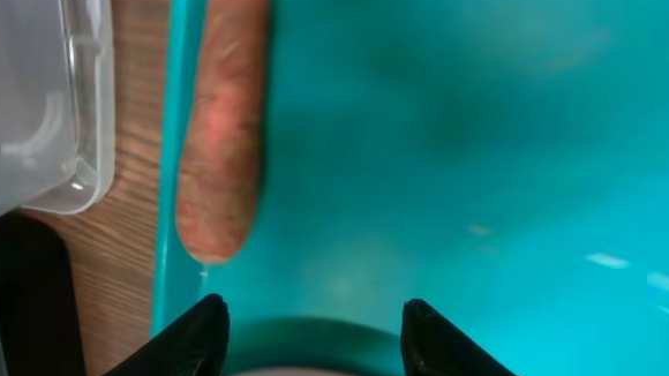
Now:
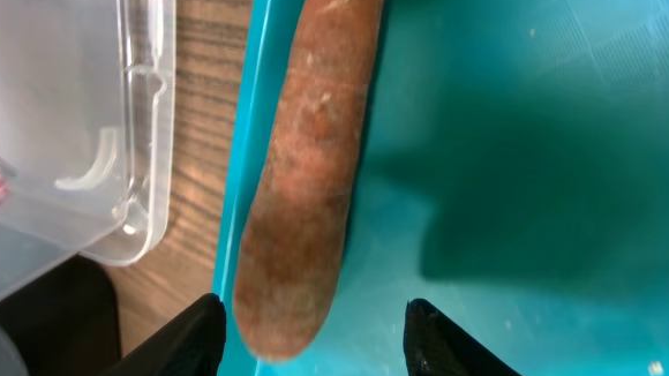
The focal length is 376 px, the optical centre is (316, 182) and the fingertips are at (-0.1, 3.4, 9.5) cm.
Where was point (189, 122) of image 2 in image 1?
[127, 84]
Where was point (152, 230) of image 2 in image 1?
[100, 183]
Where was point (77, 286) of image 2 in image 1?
[29, 242]
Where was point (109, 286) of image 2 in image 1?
[59, 244]
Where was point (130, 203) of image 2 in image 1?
[78, 161]
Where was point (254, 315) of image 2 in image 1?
[193, 223]
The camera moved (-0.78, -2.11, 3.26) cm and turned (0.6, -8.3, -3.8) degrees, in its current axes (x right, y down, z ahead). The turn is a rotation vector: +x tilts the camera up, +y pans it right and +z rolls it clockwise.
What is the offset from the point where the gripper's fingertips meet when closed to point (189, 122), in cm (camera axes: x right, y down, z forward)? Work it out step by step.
In image 1: (127, 84)
Lens distortion: small
Corrected for the turn = (127, 84) rotated by (-0.6, 8.3, 3.8) degrees = (198, 84)
Parallax in y = 84 - 122 = -38 px
Pixels from centre = 84 - 182 = -98 px
Depth = (focal length × move down - pixels from centre × move ahead) / parallax = (376 × (-2.11) - (-98) × 3.26) / (-38) = (-793.36 - (-319.48)) / (-38) = -473.88 / (-38) = 12.5 cm
Right of the camera = (x - centre x) × depth / focal length = (189 - 316) × 12.5 / 376 = -4.2 cm
Down from the camera = (y - centre y) × depth / focal length = (122 - 182) × 12.5 / 376 = -2.0 cm
From the fingertips = (right, down, depth) - fingertips = (-4.2, -2.0, 12.5) - (-0.1, 3.4, 9.5) = (-4.1, -5.4, 3.0) cm
Would closing now pinch that exact spot? no
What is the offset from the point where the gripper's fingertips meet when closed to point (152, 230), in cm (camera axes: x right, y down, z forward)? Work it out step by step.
In image 1: (100, 183)
Lens distortion: small
Corrected for the turn = (100, 183) rotated by (-0.6, 8.3, 3.8) degrees = (168, 175)
Parallax in y = 175 - 230 = -55 px
Pixels from centre = 175 - 182 = -7 px
Depth = (focal length × move down - pixels from centre × move ahead) / parallax = (376 × (-2.11) - (-7) × 3.26) / (-55) = (-793.36 - (-22.82)) / (-55) = -770.54 / (-55) = 14.0 cm
Right of the camera = (x - centre x) × depth / focal length = (152 - 316) × 14.0 / 376 = -6.1 cm
Down from the camera = (y - centre y) × depth / focal length = (230 - 182) × 14.0 / 376 = 1.8 cm
From the fingertips = (right, down, depth) - fingertips = (-6.1, 1.8, 14.0) - (-0.1, 3.4, 9.5) = (-6.0, -1.6, 4.5) cm
Would closing now pinch that exact spot? no
